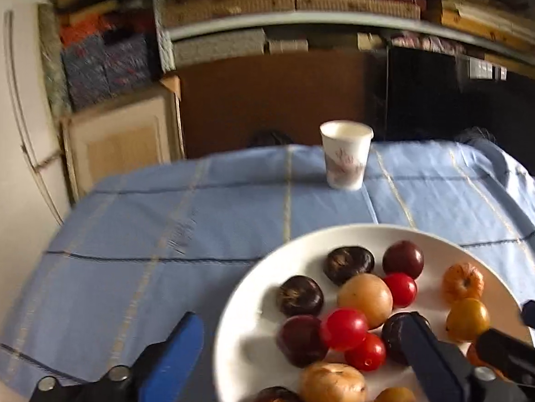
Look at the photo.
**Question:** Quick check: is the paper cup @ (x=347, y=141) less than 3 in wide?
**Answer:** yes

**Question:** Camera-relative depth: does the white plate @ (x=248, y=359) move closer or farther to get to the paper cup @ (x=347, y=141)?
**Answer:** farther

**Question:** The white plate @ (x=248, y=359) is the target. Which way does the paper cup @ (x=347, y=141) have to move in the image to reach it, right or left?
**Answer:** left

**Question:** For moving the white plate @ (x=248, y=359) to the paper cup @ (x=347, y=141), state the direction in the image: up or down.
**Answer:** up

